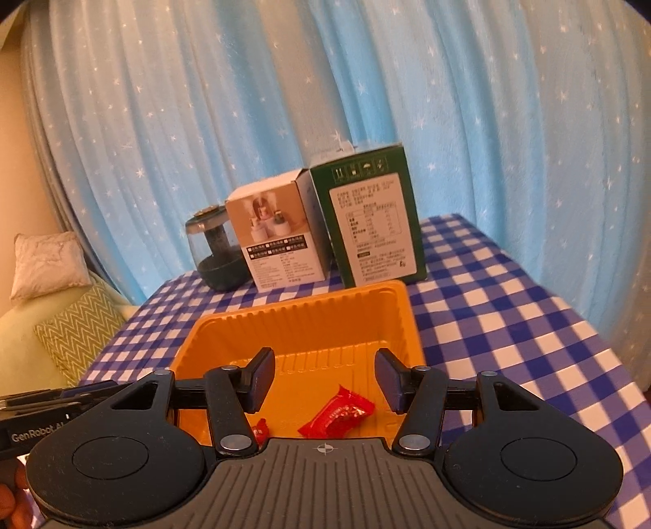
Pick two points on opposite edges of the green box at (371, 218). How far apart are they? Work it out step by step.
Actual size ≈ 12.5 cm
Opposite edges: (327, 228), (416, 210)
Size in pixels = √((416 − 327)² + (228 − 210)²) = 91 px
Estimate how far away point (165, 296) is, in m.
0.69
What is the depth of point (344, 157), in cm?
36.8
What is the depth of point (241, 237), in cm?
52.2
